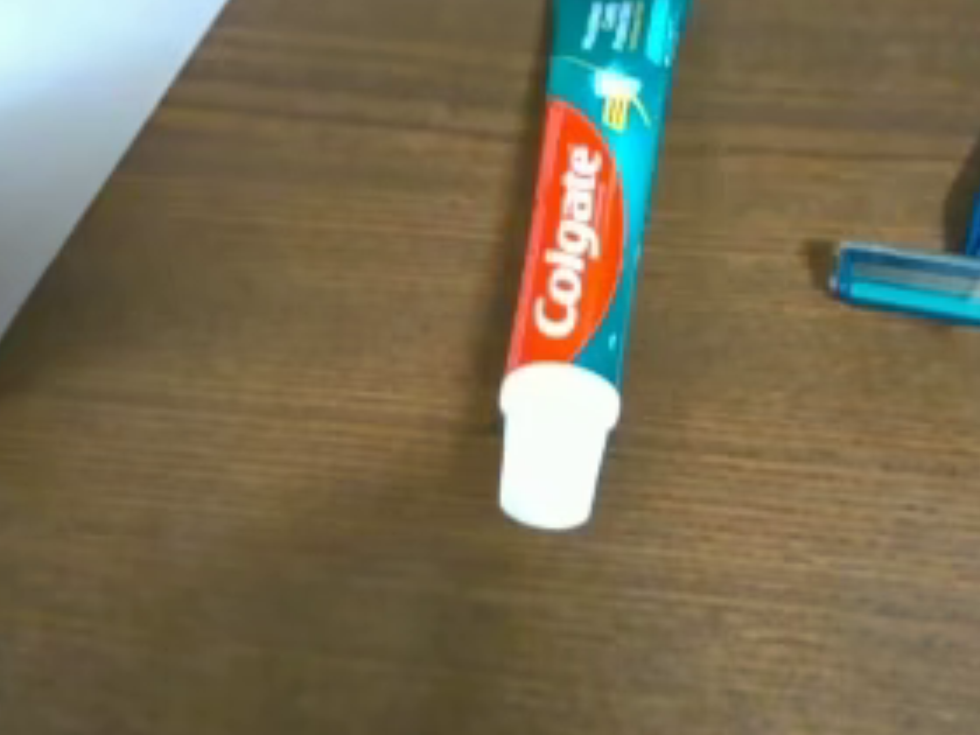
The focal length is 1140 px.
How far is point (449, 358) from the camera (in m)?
0.225
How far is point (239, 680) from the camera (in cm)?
19.1
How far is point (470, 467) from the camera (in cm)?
21.2
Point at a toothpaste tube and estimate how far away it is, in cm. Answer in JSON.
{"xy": [617, 8], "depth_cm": 26.0}
